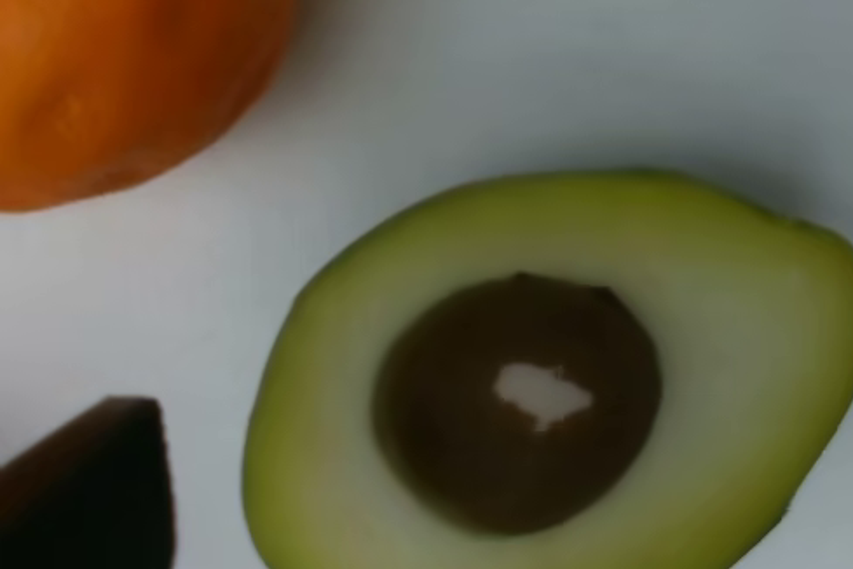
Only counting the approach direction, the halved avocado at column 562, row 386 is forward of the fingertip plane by 20mm.
